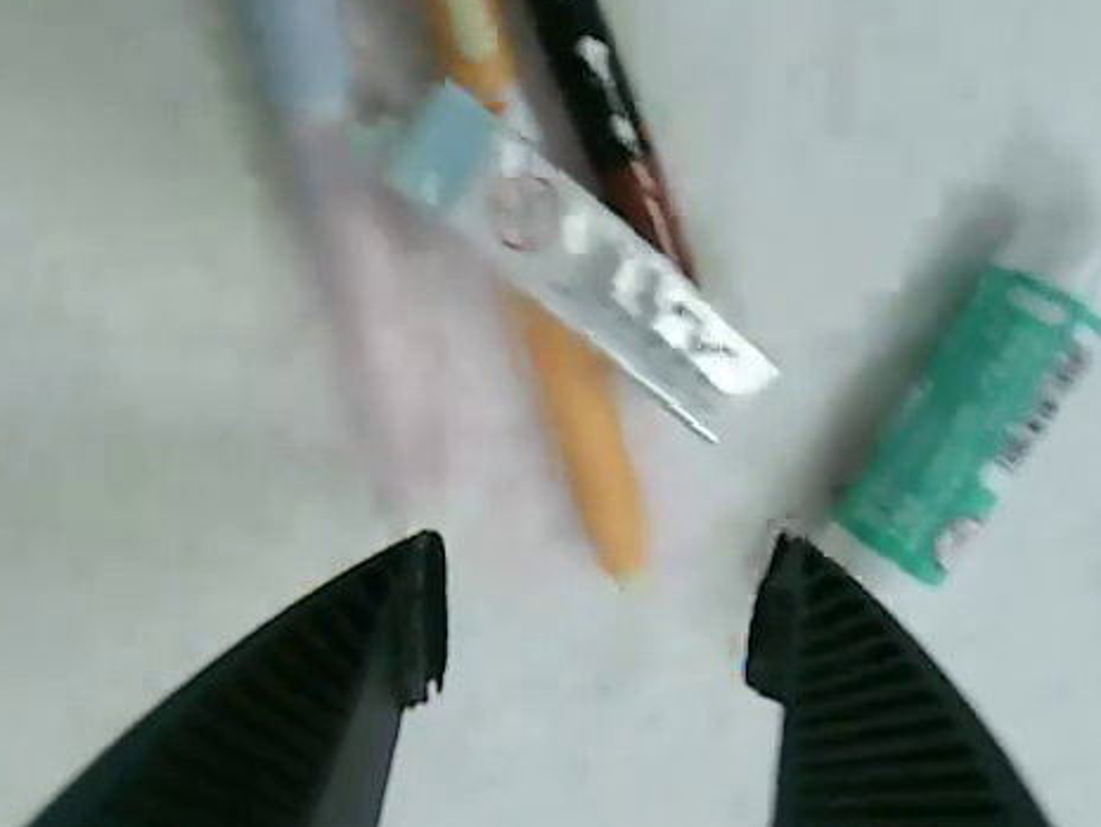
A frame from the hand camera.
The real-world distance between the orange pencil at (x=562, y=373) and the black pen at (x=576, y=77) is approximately 45 millimetres.
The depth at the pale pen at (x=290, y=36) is 152 millimetres.
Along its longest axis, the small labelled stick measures 62 millimetres.
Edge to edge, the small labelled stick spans 16 millimetres.
